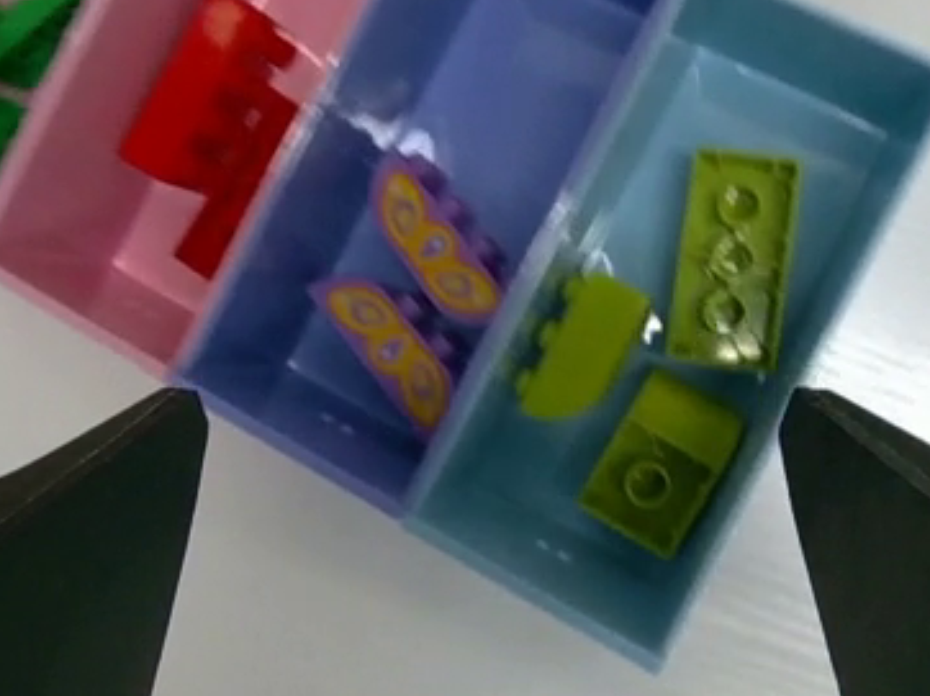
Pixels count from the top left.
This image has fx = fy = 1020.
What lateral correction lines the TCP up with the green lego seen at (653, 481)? The side offset from the fingertips to the green lego seen at (653, 481) works out to 0.046 m to the right.
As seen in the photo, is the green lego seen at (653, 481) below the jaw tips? Yes.
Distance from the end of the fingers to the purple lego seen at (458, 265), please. The purple lego seen at (458, 265) is located 0.153 m from the end effector's fingertips.
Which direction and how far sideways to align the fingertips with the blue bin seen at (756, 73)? Relative to the jaws, the side-to-side position of the blue bin seen at (756, 73) is 0.083 m to the right.
